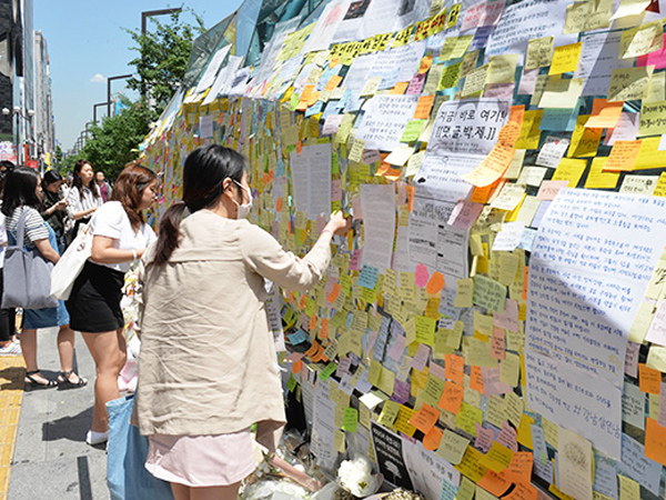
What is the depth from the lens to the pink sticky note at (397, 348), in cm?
258.2
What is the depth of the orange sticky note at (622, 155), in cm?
164.8
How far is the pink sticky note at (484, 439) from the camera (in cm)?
214.6
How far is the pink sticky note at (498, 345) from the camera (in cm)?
201.0
